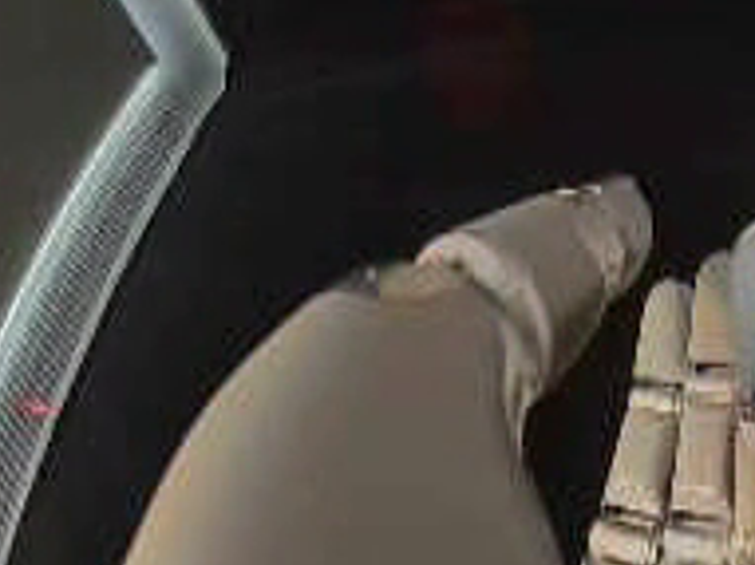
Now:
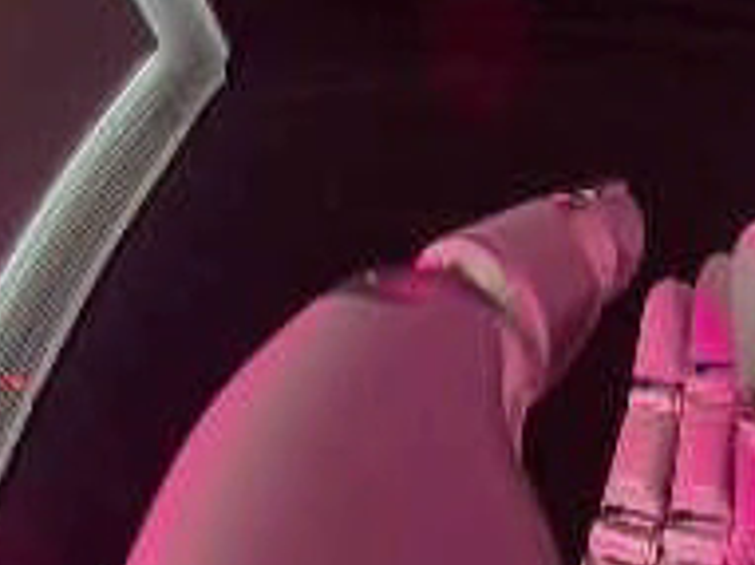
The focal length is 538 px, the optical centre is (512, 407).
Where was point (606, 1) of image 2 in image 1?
out of view
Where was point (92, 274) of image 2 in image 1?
[104, 294]
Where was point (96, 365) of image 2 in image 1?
[113, 382]
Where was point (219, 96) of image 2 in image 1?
[221, 104]
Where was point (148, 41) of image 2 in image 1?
[146, 57]
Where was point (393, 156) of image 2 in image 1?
[398, 140]
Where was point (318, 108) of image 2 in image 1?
[319, 103]
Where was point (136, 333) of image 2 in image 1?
[151, 346]
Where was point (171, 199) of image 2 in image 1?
[179, 210]
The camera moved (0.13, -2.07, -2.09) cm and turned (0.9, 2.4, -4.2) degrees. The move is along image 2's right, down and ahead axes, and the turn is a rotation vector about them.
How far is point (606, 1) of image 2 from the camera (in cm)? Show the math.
Match in image 1: out of view, so can't triangulate
Estimated depth: about 102.7 cm
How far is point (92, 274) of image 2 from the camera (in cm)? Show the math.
Match in image 1: (104, 294)
Lens distortion: too large to triangulate
Estimated depth: about 117.9 cm
